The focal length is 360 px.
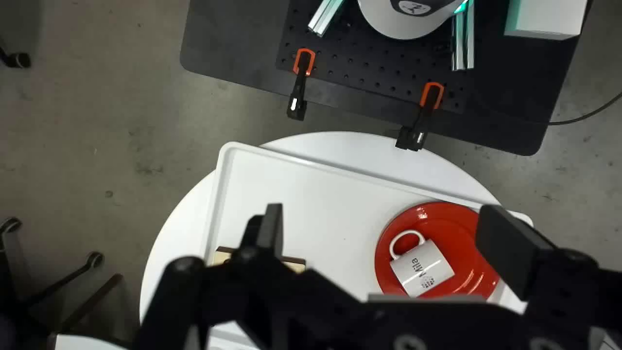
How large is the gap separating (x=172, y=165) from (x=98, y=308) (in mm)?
866

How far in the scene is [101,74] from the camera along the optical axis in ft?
5.341

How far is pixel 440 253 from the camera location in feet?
2.180

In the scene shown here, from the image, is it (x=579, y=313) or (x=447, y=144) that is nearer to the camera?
(x=579, y=313)

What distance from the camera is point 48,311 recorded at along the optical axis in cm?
185.2

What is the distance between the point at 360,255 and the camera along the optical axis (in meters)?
0.765

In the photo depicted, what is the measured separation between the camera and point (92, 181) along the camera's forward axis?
1723mm

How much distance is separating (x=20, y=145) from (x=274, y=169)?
1.638 meters

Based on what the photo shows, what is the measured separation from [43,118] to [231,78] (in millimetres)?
1568

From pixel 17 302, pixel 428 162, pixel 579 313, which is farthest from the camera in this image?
pixel 17 302

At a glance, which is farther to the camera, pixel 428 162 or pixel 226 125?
pixel 226 125

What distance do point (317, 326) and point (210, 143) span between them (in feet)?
5.376

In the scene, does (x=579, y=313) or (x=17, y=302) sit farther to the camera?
(x=17, y=302)

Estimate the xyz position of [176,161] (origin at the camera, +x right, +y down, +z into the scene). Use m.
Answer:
(-0.633, -0.068, 1.674)

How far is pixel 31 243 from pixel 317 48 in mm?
1953

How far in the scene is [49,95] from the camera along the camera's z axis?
1.663 m

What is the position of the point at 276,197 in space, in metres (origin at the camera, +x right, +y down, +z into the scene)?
(-0.073, 0.047, 0.762)

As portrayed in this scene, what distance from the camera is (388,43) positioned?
555 mm

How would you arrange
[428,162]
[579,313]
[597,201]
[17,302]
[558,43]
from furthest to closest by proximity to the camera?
[17,302]
[597,201]
[428,162]
[558,43]
[579,313]

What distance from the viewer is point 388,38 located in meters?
0.554

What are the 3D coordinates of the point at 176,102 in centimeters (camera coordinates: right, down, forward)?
(-61.1, -33.1, 162.2)

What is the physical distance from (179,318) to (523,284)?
118mm

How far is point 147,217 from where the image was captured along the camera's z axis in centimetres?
173.5
